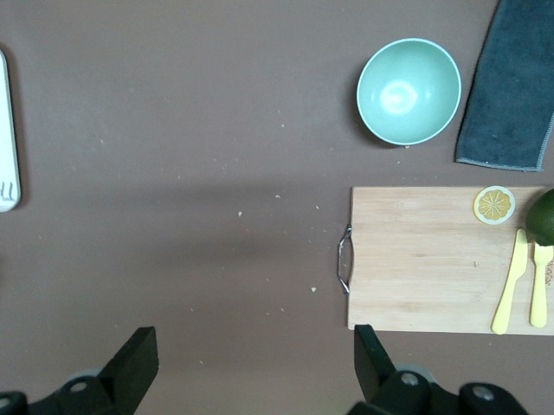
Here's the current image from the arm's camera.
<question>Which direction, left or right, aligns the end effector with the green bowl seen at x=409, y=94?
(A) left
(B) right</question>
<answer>B</answer>
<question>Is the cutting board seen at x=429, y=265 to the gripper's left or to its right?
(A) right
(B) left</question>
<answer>A</answer>
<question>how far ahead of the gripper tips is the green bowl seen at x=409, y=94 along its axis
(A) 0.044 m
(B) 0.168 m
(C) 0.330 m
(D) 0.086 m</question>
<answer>C</answer>
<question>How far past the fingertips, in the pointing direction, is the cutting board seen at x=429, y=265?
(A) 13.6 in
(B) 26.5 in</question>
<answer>A</answer>
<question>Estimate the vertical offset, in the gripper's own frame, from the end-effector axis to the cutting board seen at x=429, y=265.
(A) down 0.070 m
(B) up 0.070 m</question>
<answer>A</answer>
